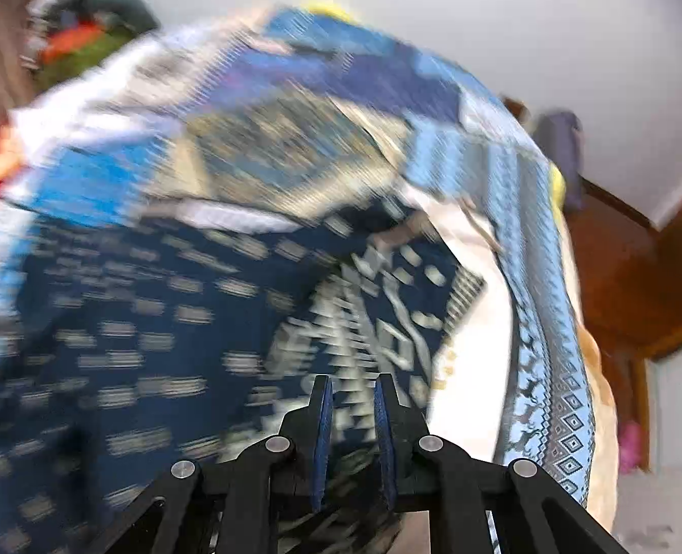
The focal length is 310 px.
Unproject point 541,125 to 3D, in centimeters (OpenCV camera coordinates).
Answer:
(85.7, -68.4, 103.5)

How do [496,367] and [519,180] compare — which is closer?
[496,367]

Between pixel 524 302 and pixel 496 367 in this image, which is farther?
pixel 524 302

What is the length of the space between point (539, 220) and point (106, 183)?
0.47 metres

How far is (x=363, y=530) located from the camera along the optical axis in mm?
107

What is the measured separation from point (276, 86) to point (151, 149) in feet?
0.52

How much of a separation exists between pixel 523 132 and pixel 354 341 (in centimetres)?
36.9

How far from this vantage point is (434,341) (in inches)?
6.38

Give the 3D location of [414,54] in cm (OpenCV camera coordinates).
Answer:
(12.2, -39.4, 43.3)

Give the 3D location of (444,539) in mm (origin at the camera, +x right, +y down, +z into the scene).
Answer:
(19, 49, 41)

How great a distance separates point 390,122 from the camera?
0.981 feet

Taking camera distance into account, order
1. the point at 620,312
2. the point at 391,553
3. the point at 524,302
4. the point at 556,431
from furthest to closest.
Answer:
the point at 620,312 → the point at 524,302 → the point at 556,431 → the point at 391,553

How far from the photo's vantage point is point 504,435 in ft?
0.45

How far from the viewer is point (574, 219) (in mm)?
1130

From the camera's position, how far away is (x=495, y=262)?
0.22 meters

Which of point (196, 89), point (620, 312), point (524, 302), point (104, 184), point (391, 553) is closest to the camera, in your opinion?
point (391, 553)

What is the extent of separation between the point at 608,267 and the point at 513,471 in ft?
4.89

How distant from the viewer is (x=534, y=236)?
251 mm

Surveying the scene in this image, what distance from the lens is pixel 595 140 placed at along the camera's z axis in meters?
1.05

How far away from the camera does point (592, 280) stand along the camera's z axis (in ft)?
3.15

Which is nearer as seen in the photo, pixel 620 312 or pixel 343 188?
pixel 343 188

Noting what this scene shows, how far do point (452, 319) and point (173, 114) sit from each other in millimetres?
453
